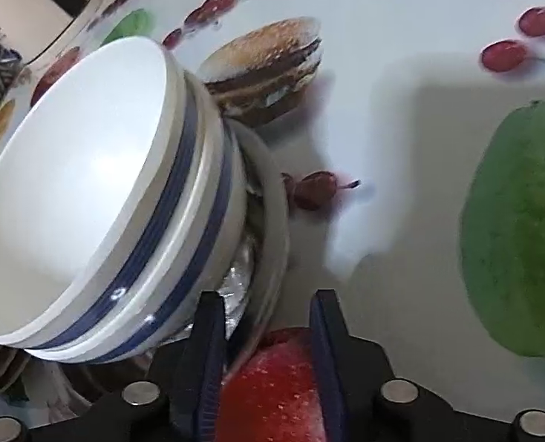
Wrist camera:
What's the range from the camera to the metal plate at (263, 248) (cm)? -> About 13.9 centimeters from the camera.
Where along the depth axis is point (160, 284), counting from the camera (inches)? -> Point (160, 284) sits about 4.3 inches away.
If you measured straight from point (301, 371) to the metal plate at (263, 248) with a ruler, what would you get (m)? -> Just about 0.050 meters.
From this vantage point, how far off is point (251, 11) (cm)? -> Its depth is about 28.1 centimeters.
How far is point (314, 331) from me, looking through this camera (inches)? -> It's about 4.3 inches away.
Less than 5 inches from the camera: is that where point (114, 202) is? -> No.
